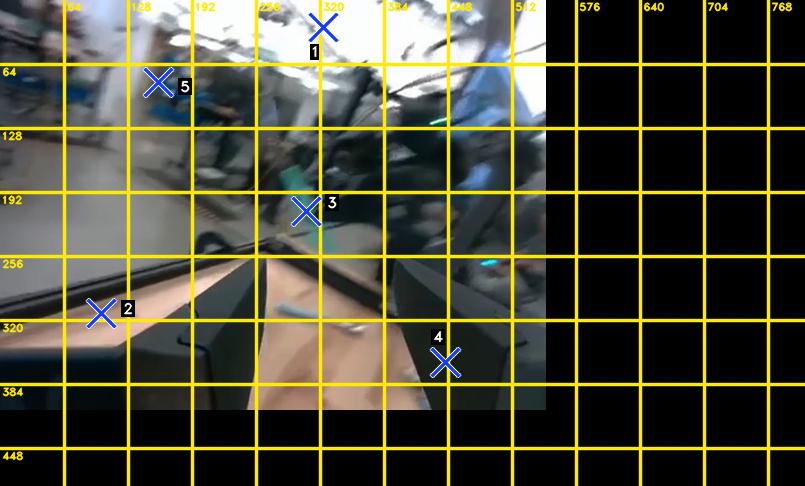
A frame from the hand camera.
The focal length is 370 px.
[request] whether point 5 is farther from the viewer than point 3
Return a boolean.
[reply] True
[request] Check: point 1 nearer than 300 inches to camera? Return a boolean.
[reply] True
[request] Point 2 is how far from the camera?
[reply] ~17.1 inches.
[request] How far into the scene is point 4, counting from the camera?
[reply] ~2.9 inches.
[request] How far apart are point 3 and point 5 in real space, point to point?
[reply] ~209.3 inches.
